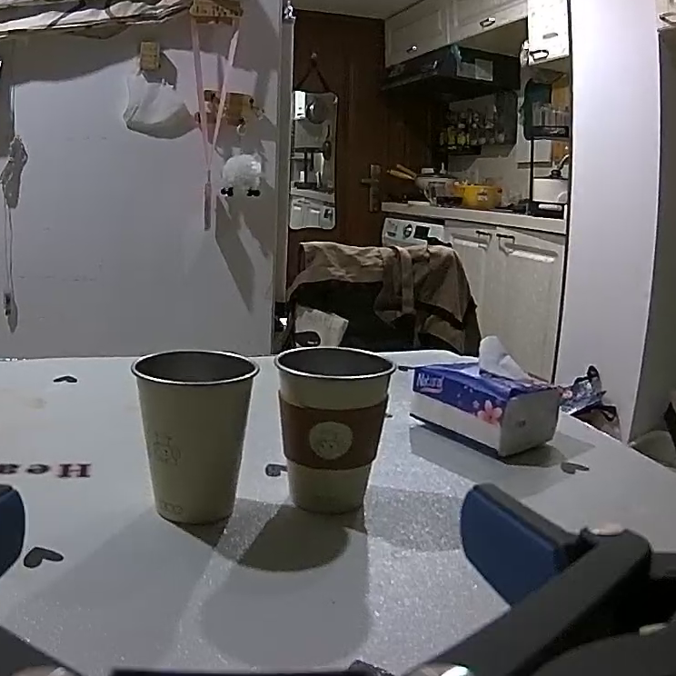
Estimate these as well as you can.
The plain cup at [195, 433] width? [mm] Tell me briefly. About 64mm across.
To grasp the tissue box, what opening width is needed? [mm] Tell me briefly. Close to 68mm.
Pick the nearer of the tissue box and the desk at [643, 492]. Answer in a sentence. I'd say the desk.
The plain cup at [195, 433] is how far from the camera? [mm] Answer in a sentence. It's about 413mm away.
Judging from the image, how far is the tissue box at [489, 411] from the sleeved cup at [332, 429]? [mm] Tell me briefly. Somewhere around 185mm.
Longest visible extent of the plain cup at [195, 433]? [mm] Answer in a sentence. It comes to about 119mm.
